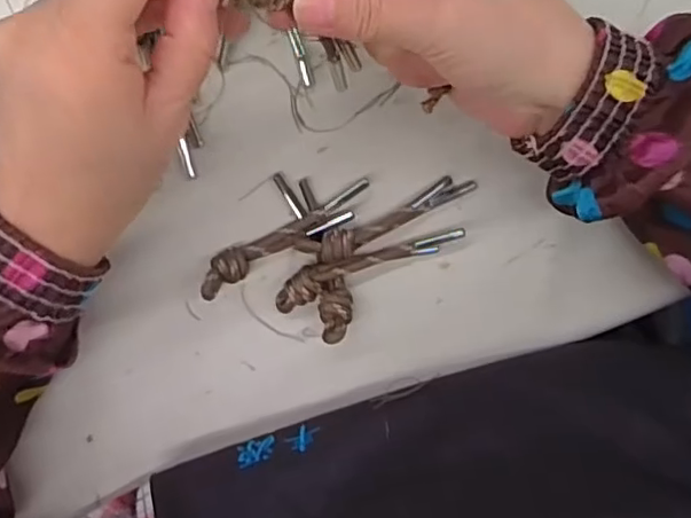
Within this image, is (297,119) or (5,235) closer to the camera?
(5,235)

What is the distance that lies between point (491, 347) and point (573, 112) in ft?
0.420

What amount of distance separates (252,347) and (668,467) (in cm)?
19.1

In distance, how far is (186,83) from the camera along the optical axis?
225 mm

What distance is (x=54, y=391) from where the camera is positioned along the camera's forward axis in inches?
12.96

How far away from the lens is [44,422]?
33.2 centimetres

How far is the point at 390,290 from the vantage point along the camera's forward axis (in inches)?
12.97

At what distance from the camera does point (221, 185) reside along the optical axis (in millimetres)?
327

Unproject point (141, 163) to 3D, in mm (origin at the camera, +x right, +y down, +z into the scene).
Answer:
(-71, -33, 234)

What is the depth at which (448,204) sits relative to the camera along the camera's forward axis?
0.325m

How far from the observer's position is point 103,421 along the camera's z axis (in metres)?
0.332

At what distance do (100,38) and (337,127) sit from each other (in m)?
0.144

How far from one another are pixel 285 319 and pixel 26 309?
0.122m

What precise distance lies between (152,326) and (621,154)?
0.739 ft

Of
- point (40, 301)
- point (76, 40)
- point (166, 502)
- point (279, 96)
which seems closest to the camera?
point (76, 40)

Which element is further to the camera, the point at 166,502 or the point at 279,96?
the point at 279,96

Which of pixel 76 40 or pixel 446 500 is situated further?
pixel 446 500

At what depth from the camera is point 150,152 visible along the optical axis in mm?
232

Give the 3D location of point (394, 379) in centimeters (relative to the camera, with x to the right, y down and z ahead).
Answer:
(2.3, 5.7, 31.0)

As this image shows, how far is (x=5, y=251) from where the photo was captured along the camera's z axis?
236 millimetres

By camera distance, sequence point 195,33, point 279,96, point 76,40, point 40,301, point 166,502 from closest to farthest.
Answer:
1. point 76,40
2. point 195,33
3. point 40,301
4. point 166,502
5. point 279,96

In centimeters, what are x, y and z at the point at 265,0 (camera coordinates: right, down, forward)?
(-2.8, -8.9, 23.2)
